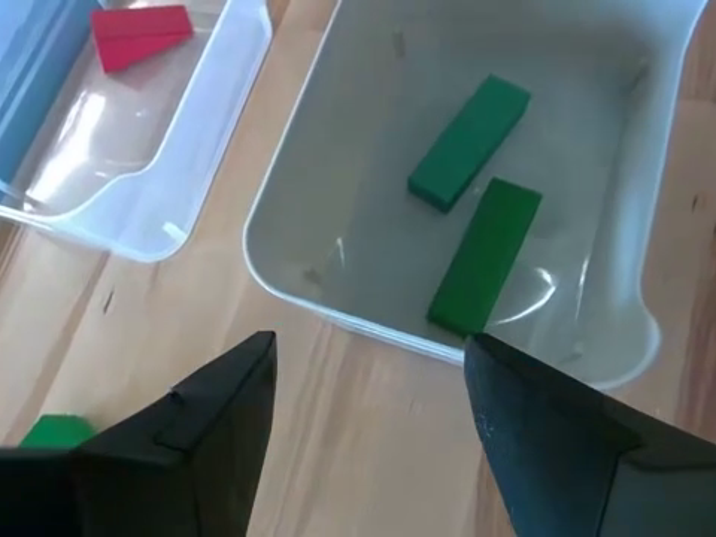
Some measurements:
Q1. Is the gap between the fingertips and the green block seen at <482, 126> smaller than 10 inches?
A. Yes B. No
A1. A

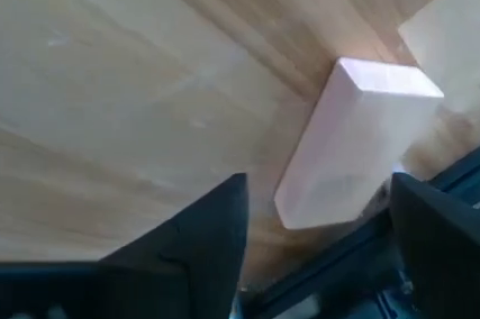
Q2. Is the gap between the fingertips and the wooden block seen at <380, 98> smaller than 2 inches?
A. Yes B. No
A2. A

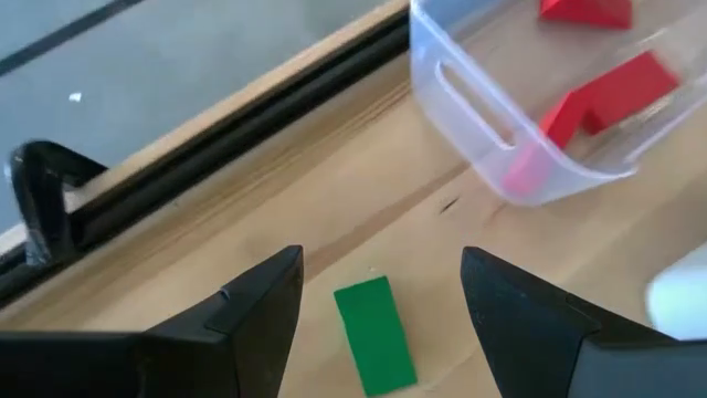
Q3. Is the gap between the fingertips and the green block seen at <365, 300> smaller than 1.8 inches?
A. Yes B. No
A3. B

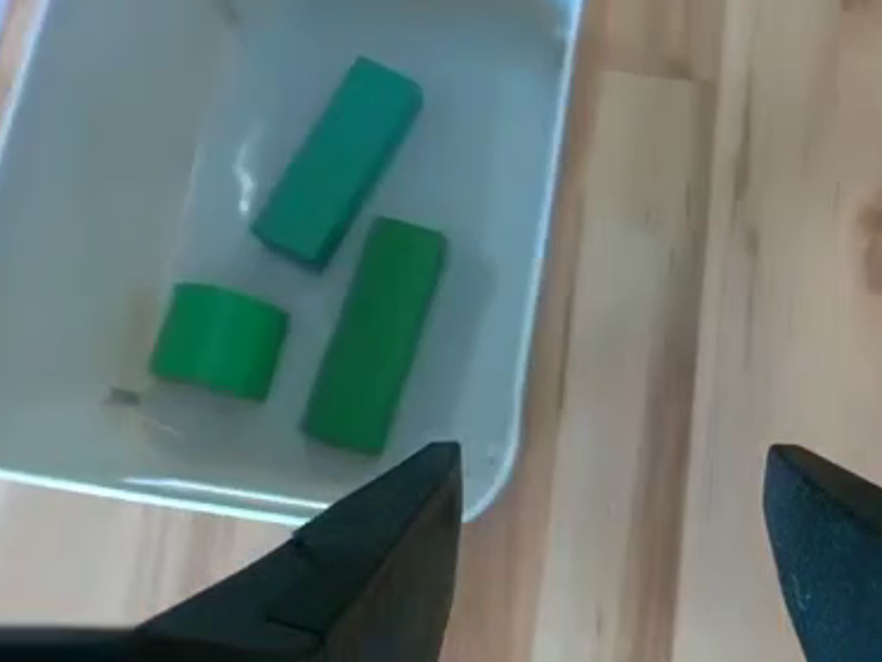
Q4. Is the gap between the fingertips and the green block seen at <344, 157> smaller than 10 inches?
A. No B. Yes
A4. B

